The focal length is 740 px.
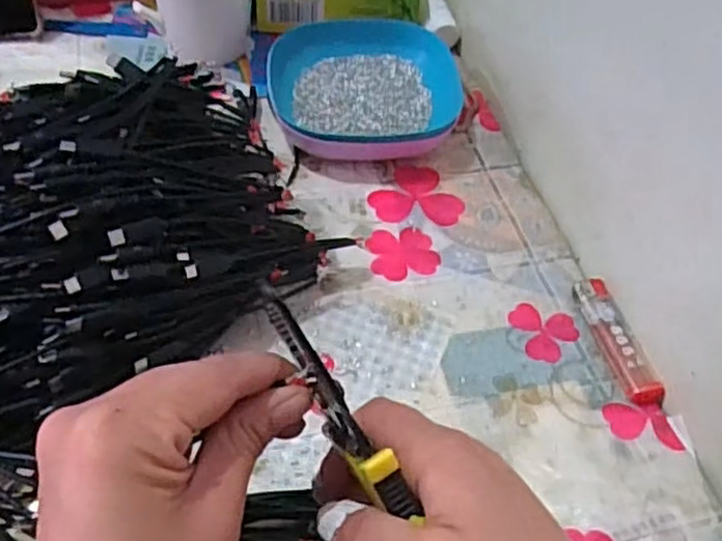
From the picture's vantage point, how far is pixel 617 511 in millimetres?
384

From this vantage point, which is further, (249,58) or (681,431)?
(249,58)

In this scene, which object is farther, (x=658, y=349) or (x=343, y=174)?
(x=343, y=174)

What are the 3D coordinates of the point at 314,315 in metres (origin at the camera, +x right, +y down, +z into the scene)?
(-0.028, 0.027, 0.445)

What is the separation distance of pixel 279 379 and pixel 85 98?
22.5 centimetres

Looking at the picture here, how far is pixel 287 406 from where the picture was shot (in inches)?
10.48

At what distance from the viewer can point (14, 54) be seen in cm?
57.7

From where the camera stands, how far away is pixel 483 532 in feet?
0.771

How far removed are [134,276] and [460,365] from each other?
19.0 cm

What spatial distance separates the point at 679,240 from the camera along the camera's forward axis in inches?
15.57

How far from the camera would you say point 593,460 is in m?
0.401

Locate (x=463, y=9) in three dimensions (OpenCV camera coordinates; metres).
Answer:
(0.085, -0.218, 0.623)

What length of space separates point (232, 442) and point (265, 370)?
27 mm

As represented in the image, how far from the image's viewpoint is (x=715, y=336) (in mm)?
380

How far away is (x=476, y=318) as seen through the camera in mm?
457

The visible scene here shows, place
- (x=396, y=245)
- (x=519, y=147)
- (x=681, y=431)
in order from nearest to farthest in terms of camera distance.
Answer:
1. (x=681, y=431)
2. (x=396, y=245)
3. (x=519, y=147)

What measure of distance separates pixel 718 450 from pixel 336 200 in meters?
0.276

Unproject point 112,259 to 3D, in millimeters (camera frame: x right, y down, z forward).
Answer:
(-123, -5, 364)

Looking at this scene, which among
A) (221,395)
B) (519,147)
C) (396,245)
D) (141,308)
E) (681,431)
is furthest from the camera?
(519,147)

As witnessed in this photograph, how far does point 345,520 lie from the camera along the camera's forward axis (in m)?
0.269

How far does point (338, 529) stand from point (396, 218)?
27.0cm

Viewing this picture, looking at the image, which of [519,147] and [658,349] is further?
[519,147]
